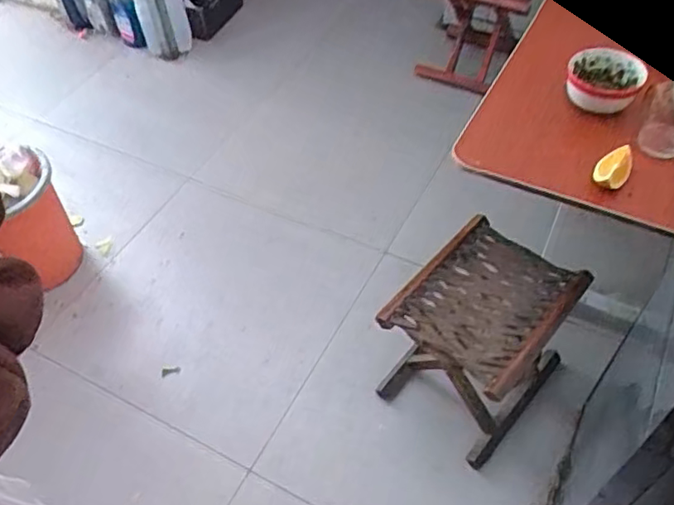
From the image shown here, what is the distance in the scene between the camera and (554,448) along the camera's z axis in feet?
3.681

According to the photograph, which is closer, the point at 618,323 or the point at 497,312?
the point at 497,312

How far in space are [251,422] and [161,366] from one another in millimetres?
232

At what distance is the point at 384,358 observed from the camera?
125.8cm

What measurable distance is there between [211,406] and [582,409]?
71.9 centimetres

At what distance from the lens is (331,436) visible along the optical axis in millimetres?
1192

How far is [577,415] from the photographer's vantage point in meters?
1.161

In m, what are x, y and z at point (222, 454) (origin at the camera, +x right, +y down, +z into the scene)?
(-0.218, 0.383, 1.171)

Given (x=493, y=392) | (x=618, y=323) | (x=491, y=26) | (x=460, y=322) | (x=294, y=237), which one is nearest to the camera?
(x=493, y=392)

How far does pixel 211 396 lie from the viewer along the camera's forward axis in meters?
1.252

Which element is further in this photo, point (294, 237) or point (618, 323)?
point (294, 237)

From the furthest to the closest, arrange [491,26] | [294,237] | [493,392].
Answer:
[491,26] > [294,237] > [493,392]

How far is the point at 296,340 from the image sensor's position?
51.99 inches

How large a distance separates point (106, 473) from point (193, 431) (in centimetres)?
16.9

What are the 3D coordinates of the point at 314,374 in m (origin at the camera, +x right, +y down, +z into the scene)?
(-0.047, 0.251, 1.266)

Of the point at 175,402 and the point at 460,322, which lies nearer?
the point at 460,322

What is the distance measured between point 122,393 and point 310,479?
41.8 cm

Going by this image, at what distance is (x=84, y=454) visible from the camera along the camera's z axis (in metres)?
1.148

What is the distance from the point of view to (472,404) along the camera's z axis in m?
1.180

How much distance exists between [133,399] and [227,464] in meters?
0.240

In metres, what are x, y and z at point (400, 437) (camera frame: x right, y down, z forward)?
(0.121, 0.353, 1.176)

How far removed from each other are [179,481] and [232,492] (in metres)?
0.101

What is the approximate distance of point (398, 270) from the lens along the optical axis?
4.751 ft
